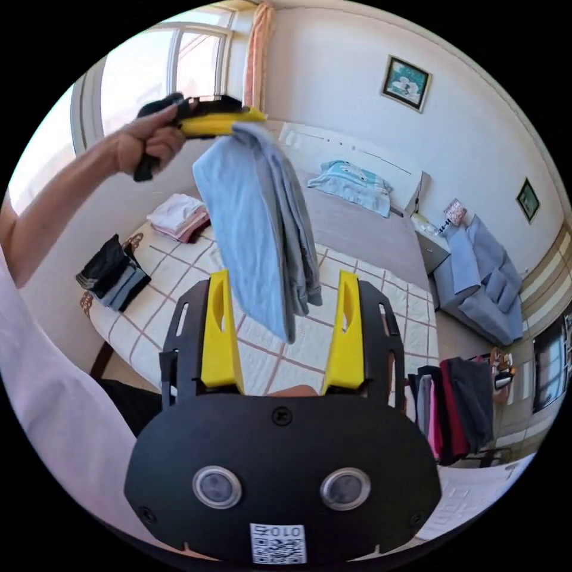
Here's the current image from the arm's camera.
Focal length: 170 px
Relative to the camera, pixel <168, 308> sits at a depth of 22 inches.
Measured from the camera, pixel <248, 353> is 23 inches away.
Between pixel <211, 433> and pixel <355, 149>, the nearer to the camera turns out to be pixel <211, 433>.
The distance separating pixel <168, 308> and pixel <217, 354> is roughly 26 inches.
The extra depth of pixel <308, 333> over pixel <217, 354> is 22 inches.
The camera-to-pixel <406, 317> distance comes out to 29 inches.
